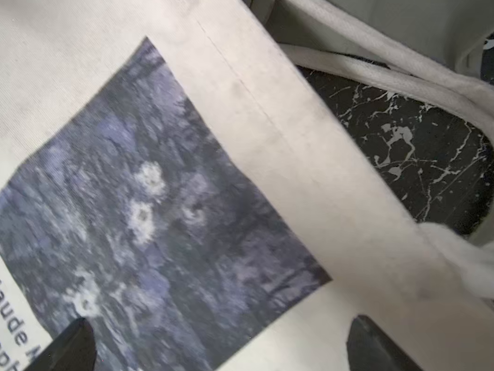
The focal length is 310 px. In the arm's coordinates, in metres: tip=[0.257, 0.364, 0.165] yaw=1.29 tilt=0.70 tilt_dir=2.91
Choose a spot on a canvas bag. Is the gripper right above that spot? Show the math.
Canvas bag: at (97, 159)
Going straight down, the gripper lands at: (230, 293)
Error right in the picture ≈ -0.075 m
Error up in the picture ≈ 0.064 m
Picture right, in the arm's axes = (cos(yaw), sin(yaw)) = (cos(1.29), sin(1.29)) = (0.277, 0.961)
Picture up, in the arm's axes = (-sin(yaw), cos(yaw)) = (-0.961, 0.277)
Move = error right · picture right + error up · picture up = -0.075 · (0.277, 0.961) + 0.064 · (-0.961, 0.277) = (-0.082, -0.054) m
Target = tip + move = (0.257, 0.364) + (-0.082, -0.054) = (0.175, 0.310) m
Distance to move = √((-0.082)² + (-0.054)²) = 0.098 m
Lined up (within 0.02 m)? 0.098 ≥ 0.02, so no
